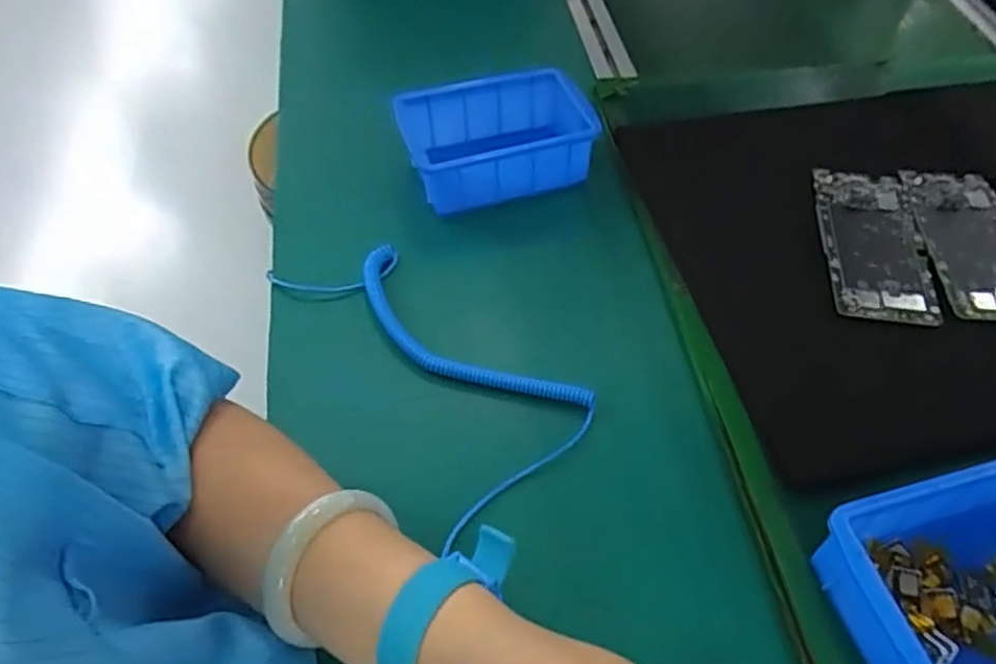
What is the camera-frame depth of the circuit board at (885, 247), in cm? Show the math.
Edge pixels: (813, 170), (939, 325)
True span across the view ≈ 14.8 cm
Span in the image = √((939 - 813)² + (325 - 170)²) = 200 px
Focal length ≈ 670 px
Depth = focal length × true span / span in the image = 670 × 14.8 / 200 = 49.6 cm
